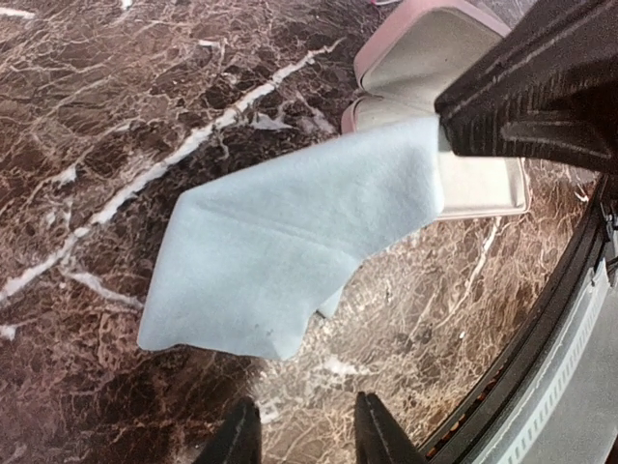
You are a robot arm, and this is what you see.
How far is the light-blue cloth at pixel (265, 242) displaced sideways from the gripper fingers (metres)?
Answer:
0.014 metres left
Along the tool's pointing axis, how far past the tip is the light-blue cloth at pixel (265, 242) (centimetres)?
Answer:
Approximately 3.3 centimetres
